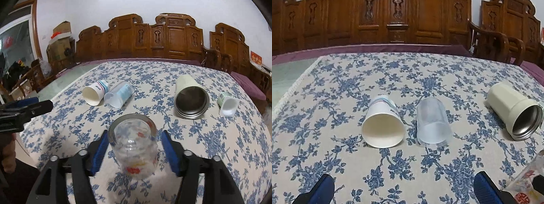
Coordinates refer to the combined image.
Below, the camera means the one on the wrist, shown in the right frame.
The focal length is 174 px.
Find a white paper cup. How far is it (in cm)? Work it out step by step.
Pixel: (382, 125)
Edge pixels: (361, 133), (398, 115)
Apparent span = sqrt((398 - 361)^2 + (133 - 115)^2) = 41 px
Physical span ≈ 6.6 cm
Depth = focal length * physical span / apparent span = 174 * 6.6 / 41 = 28.0 cm
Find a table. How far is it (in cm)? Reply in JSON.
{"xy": [377, 80], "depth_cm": 48.7}
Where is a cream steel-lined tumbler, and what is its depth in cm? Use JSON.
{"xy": [515, 110], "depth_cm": 29.2}
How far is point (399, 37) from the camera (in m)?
1.229
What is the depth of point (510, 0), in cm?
103.5
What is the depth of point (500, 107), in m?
0.343
